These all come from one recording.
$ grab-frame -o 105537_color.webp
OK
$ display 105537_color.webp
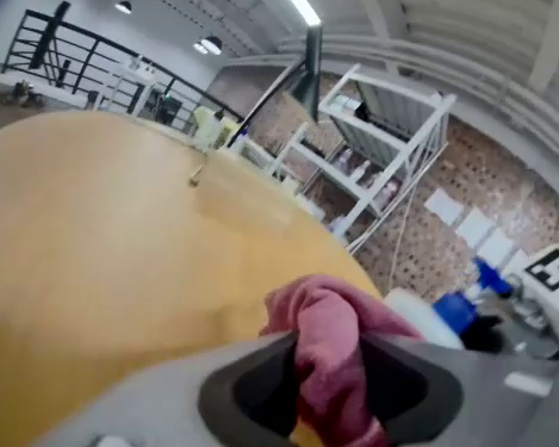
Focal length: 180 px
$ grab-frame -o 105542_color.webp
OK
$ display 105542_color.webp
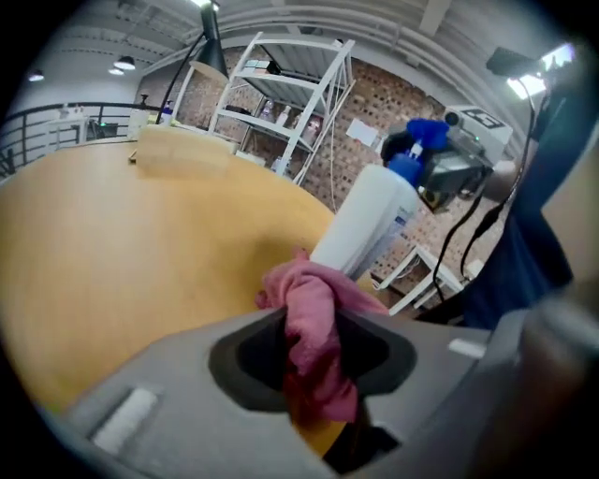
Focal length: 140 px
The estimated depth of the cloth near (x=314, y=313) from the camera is 83 mm.
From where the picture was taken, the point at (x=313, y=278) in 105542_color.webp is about 98 mm away.
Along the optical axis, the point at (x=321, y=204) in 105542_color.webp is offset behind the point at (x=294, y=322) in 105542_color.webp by 462 mm.
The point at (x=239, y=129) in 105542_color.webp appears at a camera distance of 1519 mm.
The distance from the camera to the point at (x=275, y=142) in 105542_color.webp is 1481 mm.
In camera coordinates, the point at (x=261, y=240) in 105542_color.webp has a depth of 194 mm.
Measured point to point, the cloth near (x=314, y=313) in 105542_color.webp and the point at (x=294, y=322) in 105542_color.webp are 13 mm apart.
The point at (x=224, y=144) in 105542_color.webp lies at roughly 304 mm from the camera.
